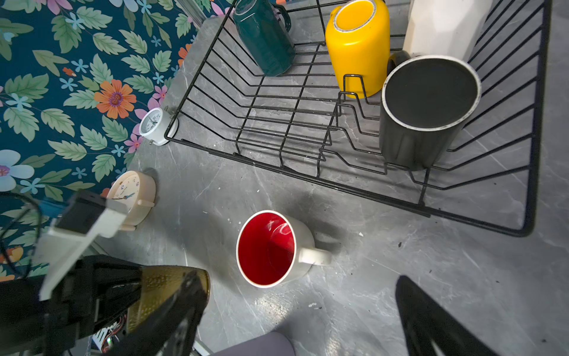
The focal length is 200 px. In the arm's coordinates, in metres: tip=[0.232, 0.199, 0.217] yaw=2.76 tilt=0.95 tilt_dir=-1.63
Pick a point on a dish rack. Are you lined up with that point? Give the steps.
Dish rack: pixel (285, 124)
Where the gripper would land if it went straight down: (358, 272)
Gap right in the image ≈ -0.105 m
Gap up in the image ≈ 0.245 m
Image right, in the arm's axes = (cos(yaw), sin(yaw)) = (cos(2.76), sin(2.76)) = (-0.928, 0.372)
Image up, in the arm's axes = (-sin(yaw), cos(yaw)) = (-0.372, -0.928)
Move = gap right × image right + gap up × image up = -0.105 × (-0.928, 0.372) + 0.245 × (-0.372, -0.928) = (0.006, -0.266) m
New position = tip + move = (0.232, 0.199) + (0.006, -0.266) = (0.238, -0.067) m
Length of the move = √(0.006² + (-0.266)²) = 0.266 m
Lined up (within 0.02 m)? 0.266 ≥ 0.02, so no
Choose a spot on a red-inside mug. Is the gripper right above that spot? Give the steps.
Red-inside mug: pixel (277, 254)
Where the gripper would land if it went straight down: (358, 272)
Gap right in the image ≈ -0.116 m
Gap up in the image ≈ 0.023 m
Image right, in the arm's axes = (cos(yaw), sin(yaw)) = (cos(2.76), sin(2.76)) = (-0.928, 0.372)
Image up, in the arm's axes = (-sin(yaw), cos(yaw)) = (-0.372, -0.928)
Move = gap right × image right + gap up × image up = -0.116 × (-0.928, 0.372) + 0.023 × (-0.372, -0.928) = (0.099, -0.064) m
New position = tip + move = (0.232, 0.199) + (0.099, -0.064) = (0.331, 0.135) m
Length of the move = √(0.099² + (-0.064)²) = 0.118 m
Lined up (within 0.02 m)? 0.118 ≥ 0.02, so no
